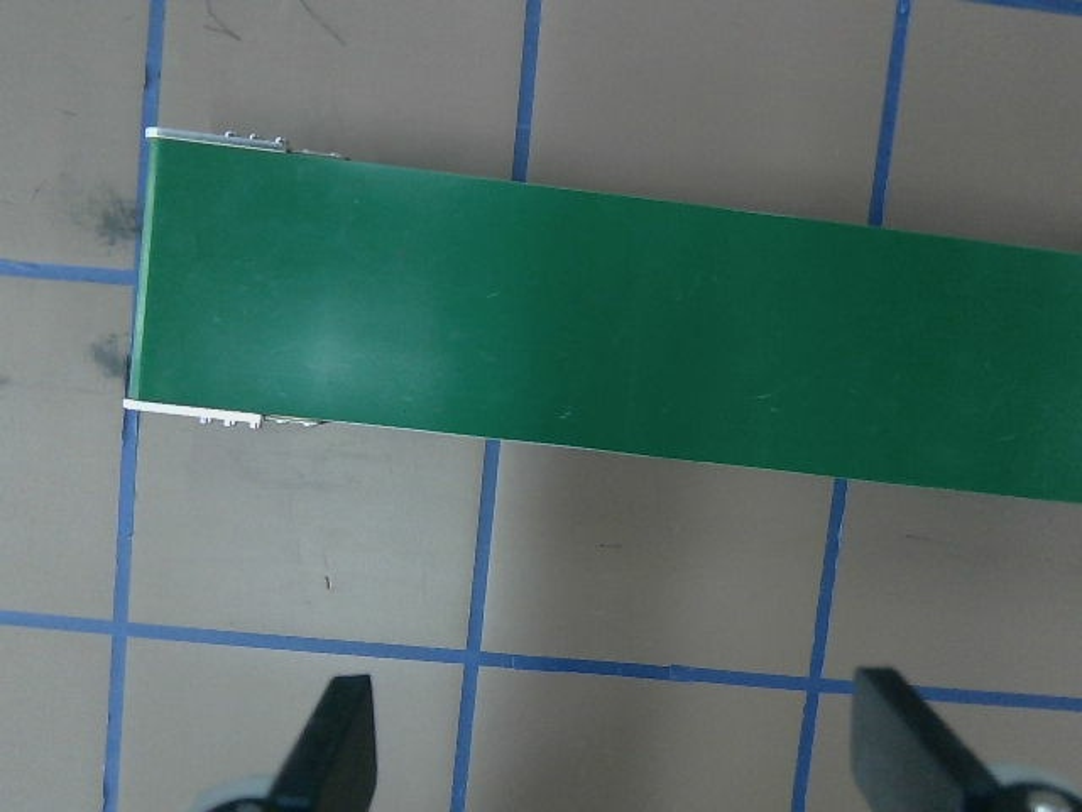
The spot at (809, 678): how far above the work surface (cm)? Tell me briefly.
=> Its height is 0.0 centimeters.
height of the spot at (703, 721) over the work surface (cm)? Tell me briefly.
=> It's 0.0 centimeters up.
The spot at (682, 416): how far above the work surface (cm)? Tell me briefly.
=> It's 7.1 centimeters up.
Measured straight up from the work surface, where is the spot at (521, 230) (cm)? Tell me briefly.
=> It's 7.0 centimeters up.
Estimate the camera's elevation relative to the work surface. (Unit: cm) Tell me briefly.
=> The camera is at 52.5 centimeters.
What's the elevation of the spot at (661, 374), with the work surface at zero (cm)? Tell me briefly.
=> Its height is 7.0 centimeters.
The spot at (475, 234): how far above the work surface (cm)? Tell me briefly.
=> It's 7.0 centimeters up.
